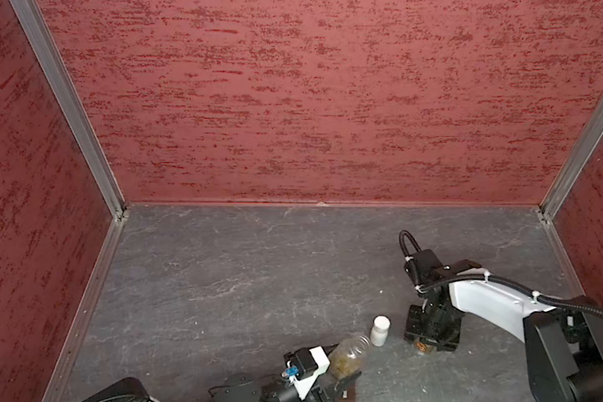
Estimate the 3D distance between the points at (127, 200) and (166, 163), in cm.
19.9
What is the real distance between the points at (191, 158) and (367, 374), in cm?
68.3
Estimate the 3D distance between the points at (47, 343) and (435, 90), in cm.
100.4
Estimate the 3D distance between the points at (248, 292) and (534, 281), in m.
0.68
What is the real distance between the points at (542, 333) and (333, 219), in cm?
75.3
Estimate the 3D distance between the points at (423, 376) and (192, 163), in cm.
76.2
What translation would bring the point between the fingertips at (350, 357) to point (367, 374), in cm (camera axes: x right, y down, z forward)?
5.0, 7.8, 17.7
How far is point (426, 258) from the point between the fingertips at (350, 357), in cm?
23.1
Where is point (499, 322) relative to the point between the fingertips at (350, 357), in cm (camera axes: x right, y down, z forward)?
19.8, -8.0, -12.8
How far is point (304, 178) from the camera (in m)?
1.20
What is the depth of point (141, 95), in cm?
101.2
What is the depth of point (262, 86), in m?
0.99
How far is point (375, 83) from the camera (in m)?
0.98
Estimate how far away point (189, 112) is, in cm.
104.6
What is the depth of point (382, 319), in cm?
93.8
